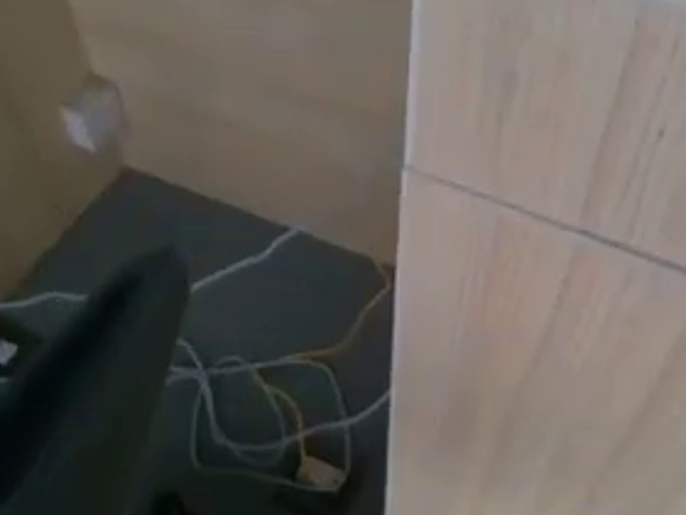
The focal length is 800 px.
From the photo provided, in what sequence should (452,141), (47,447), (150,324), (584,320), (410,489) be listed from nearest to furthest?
(47,447)
(150,324)
(452,141)
(584,320)
(410,489)

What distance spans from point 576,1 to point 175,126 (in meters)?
1.19

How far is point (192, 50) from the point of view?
123.0 cm

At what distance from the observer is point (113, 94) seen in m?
1.42

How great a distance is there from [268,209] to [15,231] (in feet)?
1.35

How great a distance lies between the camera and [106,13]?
4.131ft

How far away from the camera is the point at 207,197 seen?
1531mm

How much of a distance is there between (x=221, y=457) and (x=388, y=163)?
52.0 cm

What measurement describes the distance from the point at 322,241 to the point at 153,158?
0.35 meters

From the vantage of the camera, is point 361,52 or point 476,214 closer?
point 476,214

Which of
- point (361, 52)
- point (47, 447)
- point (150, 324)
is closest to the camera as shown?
point (47, 447)

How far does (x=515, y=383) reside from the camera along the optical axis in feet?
1.66

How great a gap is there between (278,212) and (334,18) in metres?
0.48

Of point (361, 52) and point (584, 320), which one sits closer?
point (584, 320)

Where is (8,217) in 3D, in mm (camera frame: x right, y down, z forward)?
(-533, -63, 1363)

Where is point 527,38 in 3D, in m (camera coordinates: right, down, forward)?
(0.070, -0.083, 0.300)

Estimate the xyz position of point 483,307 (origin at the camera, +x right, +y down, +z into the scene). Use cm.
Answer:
(8.1, 2.9, 45.2)

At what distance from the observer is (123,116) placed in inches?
57.40

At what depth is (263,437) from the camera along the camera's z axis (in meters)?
1.26

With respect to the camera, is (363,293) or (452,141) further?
(363,293)

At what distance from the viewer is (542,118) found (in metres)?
0.33

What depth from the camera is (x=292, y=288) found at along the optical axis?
4.613 feet

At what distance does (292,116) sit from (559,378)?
0.84 meters
